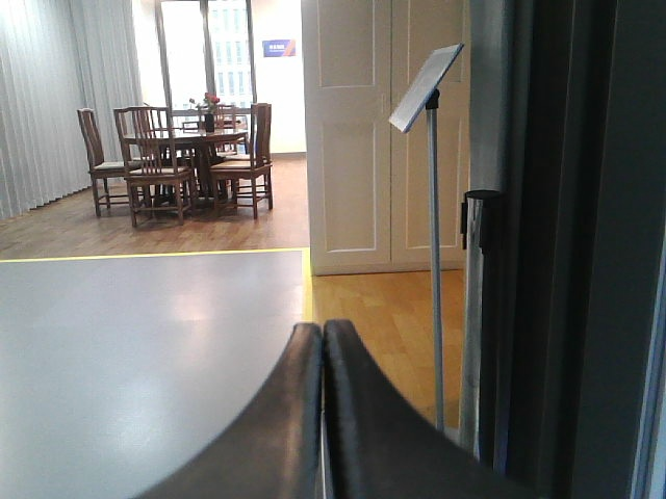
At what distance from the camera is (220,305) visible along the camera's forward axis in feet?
8.907

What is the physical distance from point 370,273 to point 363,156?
2.302 ft

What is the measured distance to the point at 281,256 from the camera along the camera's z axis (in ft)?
11.400

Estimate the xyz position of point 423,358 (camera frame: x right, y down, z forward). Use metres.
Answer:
(0.403, 0.519, 2.069)

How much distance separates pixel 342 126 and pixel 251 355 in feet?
4.464

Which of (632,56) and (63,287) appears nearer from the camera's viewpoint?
(632,56)

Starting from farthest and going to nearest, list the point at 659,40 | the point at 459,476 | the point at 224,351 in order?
the point at 224,351
the point at 659,40
the point at 459,476

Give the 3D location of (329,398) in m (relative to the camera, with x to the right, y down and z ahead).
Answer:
(0.001, 0.031, 0.095)

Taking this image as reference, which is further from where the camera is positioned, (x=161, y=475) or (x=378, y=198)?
(x=378, y=198)

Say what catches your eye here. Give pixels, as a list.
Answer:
- sign stand (432, 208)

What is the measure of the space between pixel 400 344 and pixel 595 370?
1.852 metres

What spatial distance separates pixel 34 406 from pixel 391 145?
2067mm

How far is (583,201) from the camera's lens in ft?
1.151

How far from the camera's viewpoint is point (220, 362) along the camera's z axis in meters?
2.121

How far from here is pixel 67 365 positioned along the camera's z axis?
2198 mm

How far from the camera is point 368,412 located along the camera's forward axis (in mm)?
78

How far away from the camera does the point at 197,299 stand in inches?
111.33

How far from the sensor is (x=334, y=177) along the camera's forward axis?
291.9 centimetres
